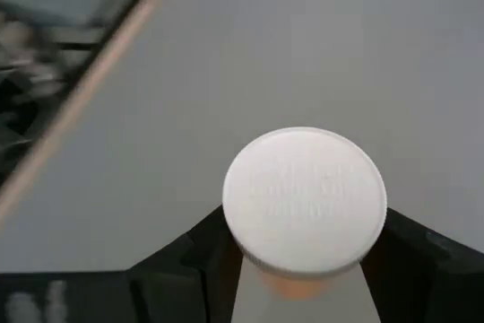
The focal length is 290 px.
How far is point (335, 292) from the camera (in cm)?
17.0
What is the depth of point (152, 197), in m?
0.219
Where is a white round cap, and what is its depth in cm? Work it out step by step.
Pixel: (306, 194)
Edges: (223, 200), (385, 200)
Apparent size = 385 − 223 = 162 px
Real size ≈ 4.4 cm
Distance from the camera = focal length × real size / apparent size = 290 × 4.4 / 162 = 7.9 cm
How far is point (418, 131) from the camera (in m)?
0.215
